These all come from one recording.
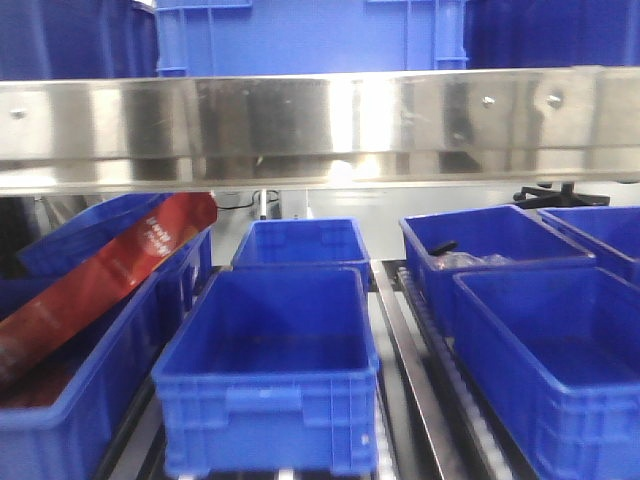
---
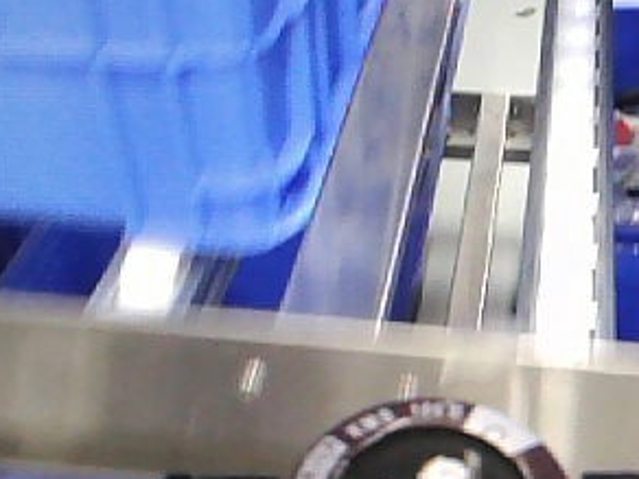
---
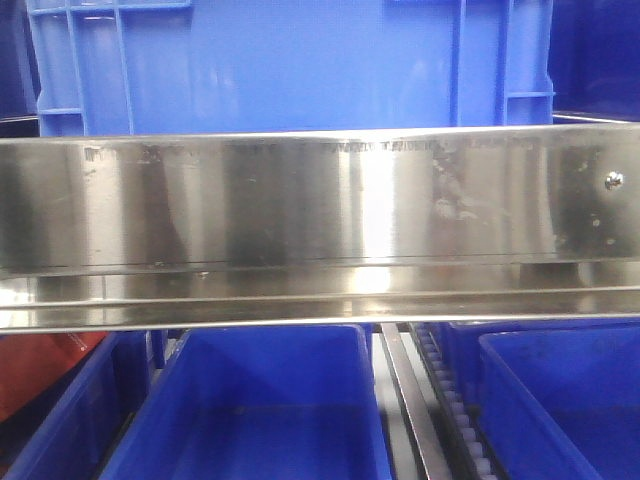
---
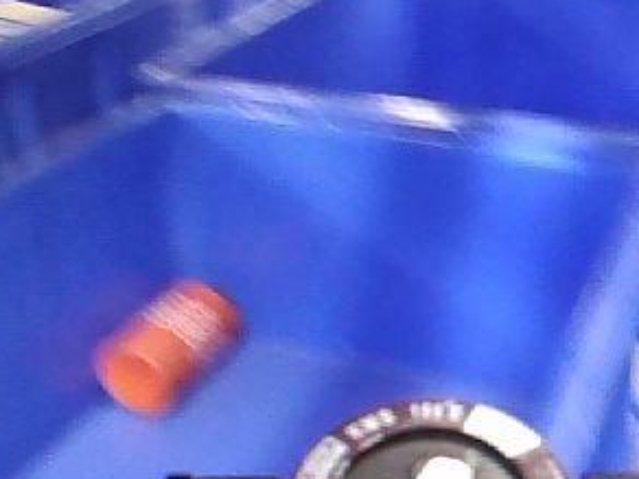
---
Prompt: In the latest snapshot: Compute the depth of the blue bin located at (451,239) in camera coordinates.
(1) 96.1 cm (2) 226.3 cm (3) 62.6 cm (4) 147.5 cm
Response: (3) 62.6 cm

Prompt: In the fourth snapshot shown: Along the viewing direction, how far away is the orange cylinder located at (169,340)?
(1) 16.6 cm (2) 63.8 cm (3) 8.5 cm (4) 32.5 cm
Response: (2) 63.8 cm

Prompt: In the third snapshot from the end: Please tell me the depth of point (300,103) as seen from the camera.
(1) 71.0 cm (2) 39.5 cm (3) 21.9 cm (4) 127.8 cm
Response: (2) 39.5 cm

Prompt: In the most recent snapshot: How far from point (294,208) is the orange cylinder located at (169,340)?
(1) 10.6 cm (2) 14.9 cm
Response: (1) 10.6 cm

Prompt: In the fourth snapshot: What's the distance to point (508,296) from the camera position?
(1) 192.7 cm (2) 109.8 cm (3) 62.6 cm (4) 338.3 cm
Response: (3) 62.6 cm

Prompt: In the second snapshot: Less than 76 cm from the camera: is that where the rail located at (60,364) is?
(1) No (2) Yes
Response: (2) Yes

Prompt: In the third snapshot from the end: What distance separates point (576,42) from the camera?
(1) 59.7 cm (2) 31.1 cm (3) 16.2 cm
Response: (1) 59.7 cm

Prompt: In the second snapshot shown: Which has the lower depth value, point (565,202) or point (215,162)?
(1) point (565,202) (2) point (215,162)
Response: (2) point (215,162)

